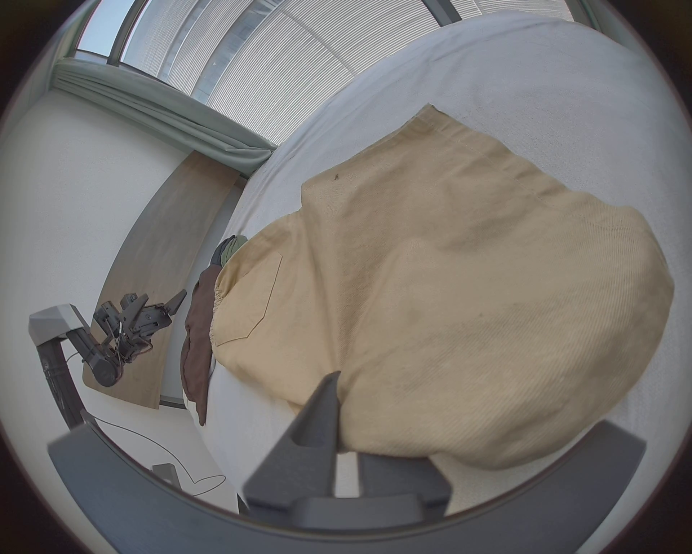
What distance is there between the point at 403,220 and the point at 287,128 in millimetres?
1300

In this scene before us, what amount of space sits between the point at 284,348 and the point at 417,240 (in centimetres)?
14.8

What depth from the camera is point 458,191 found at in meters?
0.125

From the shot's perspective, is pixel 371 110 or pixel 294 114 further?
pixel 294 114

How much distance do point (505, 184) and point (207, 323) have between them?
552 mm

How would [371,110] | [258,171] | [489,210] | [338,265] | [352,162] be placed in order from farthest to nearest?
[258,171] > [371,110] > [352,162] > [338,265] > [489,210]

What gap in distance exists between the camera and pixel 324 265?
0.162 meters

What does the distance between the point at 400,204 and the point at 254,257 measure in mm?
228

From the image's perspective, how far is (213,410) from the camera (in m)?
0.282

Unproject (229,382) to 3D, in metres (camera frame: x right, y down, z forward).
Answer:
(-0.199, 0.181, 0.264)

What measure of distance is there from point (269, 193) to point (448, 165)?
1.670ft

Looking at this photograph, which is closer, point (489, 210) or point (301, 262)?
point (489, 210)

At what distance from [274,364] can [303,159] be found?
46.8cm

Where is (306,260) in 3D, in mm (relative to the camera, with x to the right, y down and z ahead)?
(-46, -20, 220)

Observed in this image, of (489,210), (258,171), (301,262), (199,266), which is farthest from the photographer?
(258,171)

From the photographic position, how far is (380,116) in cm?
24.8

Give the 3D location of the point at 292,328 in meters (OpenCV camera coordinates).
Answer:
(-0.051, 0.049, 0.175)

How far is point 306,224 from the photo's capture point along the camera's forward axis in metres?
0.210

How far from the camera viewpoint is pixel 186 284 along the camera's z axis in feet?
2.505

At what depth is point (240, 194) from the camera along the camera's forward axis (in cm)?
113.5

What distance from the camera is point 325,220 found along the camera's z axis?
0.183m

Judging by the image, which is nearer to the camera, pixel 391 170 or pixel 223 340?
pixel 391 170

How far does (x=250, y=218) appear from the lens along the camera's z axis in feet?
1.829
